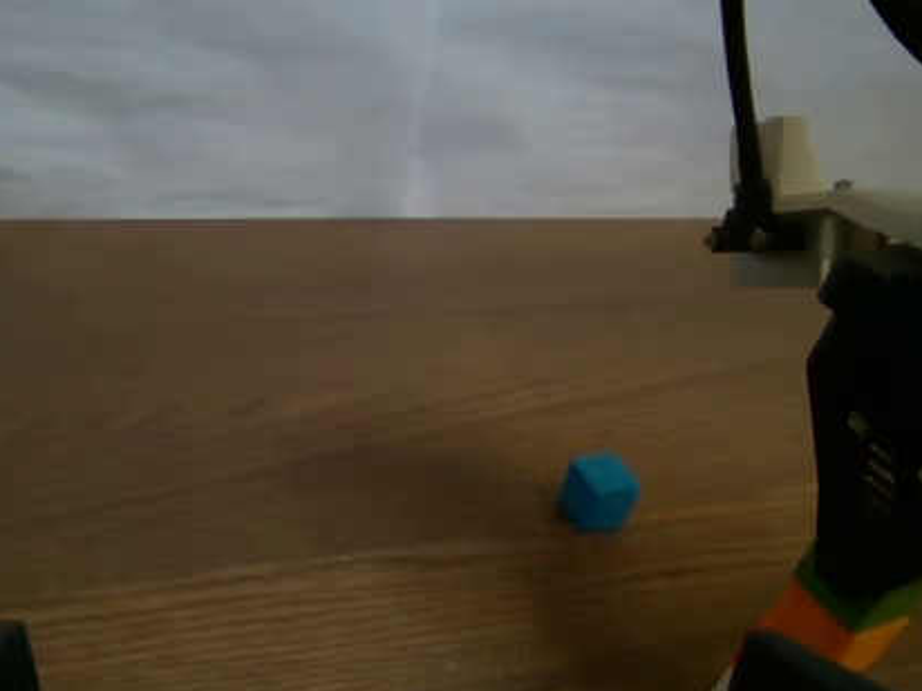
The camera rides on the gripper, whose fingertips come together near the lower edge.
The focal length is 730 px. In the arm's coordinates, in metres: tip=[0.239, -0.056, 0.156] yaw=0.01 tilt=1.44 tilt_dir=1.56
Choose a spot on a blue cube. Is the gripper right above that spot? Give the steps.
Blue cube: pixel (600, 490)
Going straight down, the gripper lands: below the image
Offset right in the image ≈ 0.115 m
Offset up in the image ≈ 0.214 m
Image right, in the arm's axes = (cos(yaw), sin(yaw)) = (cos(0.01), sin(0.01)) = (1.000, 0.010)
Image up, in the arm's axes = (-sin(yaw), cos(yaw)) = (-0.010, 1.000)
Move = offset right × image right + offset up × image up = 0.115 × (1.000, 0.010) + 0.214 × (-0.010, 1.000) = (0.113, 0.215) m
New position = tip + move = (0.239, -0.056) + (0.113, 0.215) = (0.352, 0.159) m
Distance to move = √(0.113² + 0.215²) = 0.243 m
Lined up (within 0.02 m)? 0.243 ≥ 0.02, so no
